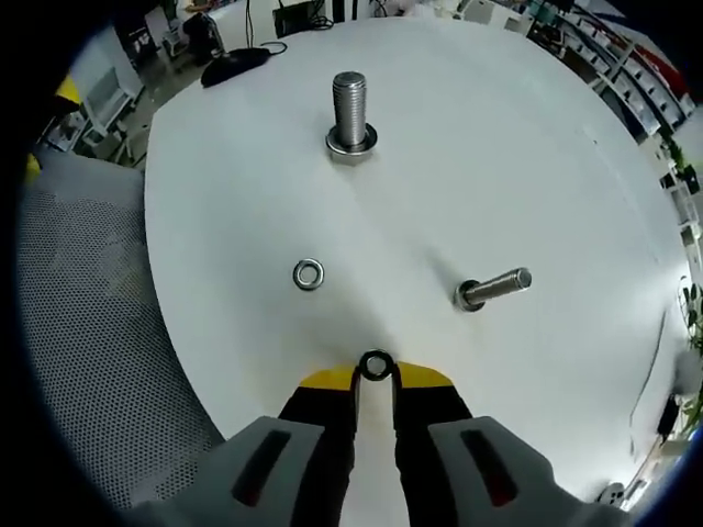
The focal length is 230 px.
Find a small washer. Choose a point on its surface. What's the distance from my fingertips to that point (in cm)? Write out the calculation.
Where the fingertips would meet: pixel (383, 355), depth ~ 12.8 cm
Small washer: pixel (305, 264), depth ~ 14.4 cm
Ahead = object depth - fingertip depth = 14.4 - 12.8 = 1.6 cm
Right of the fingertips ~ -4.8 cm
Down from the fingertips ~ -5.4 cm
Total distance = sqrt(ahead**2 + right**2 + down**2) = sqrt(1.6**2 + (-4.8)**2 + (-5.4)**2) = 7.4 cm
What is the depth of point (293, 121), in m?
0.182
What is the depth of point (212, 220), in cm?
15.3
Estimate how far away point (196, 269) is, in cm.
14.2
